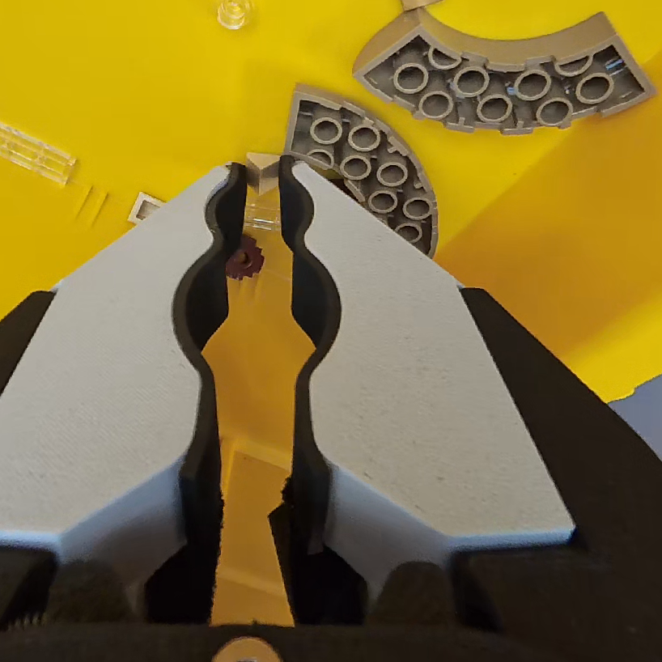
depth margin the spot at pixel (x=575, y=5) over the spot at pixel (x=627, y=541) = 5cm.
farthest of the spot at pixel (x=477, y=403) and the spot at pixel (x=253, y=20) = The spot at pixel (x=253, y=20).
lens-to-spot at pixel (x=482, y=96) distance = 12cm.
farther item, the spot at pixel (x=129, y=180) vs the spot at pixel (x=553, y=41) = The spot at pixel (x=129, y=180).
